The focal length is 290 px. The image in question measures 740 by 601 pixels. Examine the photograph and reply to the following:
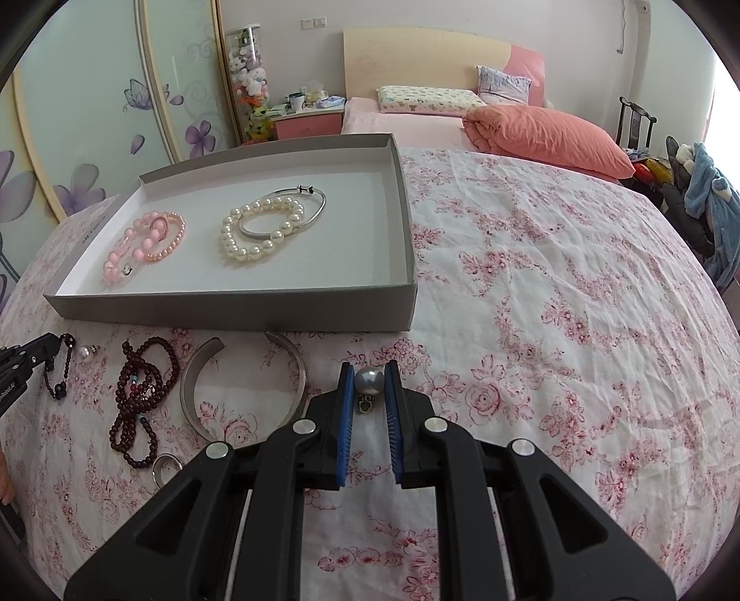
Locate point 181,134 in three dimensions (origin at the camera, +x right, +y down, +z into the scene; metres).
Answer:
(-1.062, -0.937, 1.152)

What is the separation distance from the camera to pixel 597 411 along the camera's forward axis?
0.348 feet

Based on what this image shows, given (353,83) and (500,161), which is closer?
(500,161)

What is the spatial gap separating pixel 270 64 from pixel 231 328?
7.305 ft

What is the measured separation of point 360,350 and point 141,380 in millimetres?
133

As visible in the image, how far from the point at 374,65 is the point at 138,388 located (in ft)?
6.95

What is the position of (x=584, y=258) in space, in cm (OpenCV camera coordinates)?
(17.2, -3.3, 17.9)

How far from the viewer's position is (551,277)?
166mm

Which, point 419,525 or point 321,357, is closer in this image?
point 419,525

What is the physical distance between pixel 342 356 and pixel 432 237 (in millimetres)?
108

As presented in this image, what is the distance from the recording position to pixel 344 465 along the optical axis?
0.07m

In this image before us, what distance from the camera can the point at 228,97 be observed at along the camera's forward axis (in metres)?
1.53

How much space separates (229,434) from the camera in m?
0.11

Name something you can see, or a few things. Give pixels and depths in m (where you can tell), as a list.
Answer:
- table cover (555, 301): 0.154 m
- cream pearl bracelet (259, 236)
- open flat metal cuff (194, 393): 0.123 m
- grey pearl pendant (369, 380): 0.119 m
- small metal ring (164, 465)
- thin silver bangle (323, 204)

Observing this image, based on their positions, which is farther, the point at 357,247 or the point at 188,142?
the point at 188,142

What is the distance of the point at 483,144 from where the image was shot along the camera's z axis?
1016mm

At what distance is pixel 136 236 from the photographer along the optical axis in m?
0.22

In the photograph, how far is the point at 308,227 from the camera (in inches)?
7.96
